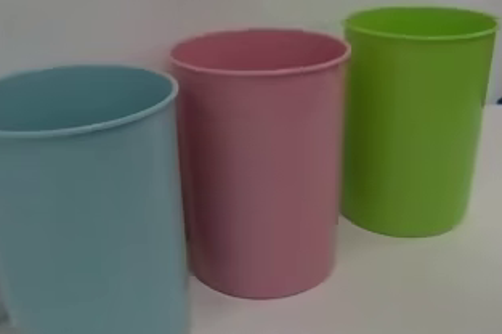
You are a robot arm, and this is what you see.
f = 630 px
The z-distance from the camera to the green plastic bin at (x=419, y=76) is 24.3 inches.
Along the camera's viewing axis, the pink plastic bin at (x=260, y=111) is 20.4 inches out.
